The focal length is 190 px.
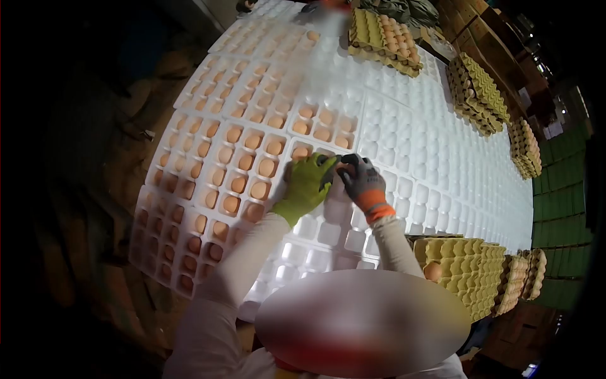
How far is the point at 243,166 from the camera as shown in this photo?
0.48m

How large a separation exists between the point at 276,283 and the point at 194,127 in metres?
0.47

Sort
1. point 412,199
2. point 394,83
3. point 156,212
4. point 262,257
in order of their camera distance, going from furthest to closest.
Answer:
point 394,83 > point 412,199 > point 156,212 > point 262,257

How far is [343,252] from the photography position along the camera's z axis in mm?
444

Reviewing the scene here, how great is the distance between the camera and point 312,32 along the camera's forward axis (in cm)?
57.4

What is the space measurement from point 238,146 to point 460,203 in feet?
2.42

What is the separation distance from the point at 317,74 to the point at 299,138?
0.785ft

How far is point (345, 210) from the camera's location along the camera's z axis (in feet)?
1.50

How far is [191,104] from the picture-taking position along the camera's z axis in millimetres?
475

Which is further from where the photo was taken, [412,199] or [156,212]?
[412,199]

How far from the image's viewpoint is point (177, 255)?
385 millimetres

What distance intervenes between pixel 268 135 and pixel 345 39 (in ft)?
1.57

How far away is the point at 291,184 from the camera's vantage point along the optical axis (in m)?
0.39

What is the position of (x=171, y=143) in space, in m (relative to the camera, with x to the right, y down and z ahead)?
(-0.375, -0.115, 0.448)

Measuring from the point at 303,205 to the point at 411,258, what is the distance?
0.738 feet

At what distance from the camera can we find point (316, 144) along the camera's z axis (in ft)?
1.57

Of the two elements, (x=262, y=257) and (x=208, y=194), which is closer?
(x=262, y=257)

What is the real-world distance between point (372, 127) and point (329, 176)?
223 millimetres

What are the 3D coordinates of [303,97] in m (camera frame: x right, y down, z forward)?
(-0.003, -0.244, 0.511)

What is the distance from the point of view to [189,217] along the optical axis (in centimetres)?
41.0

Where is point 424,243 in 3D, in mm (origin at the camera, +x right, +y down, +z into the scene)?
(260, 129, 345)

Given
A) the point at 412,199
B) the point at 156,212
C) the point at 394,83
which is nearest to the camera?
the point at 156,212

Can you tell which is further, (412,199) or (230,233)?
(412,199)
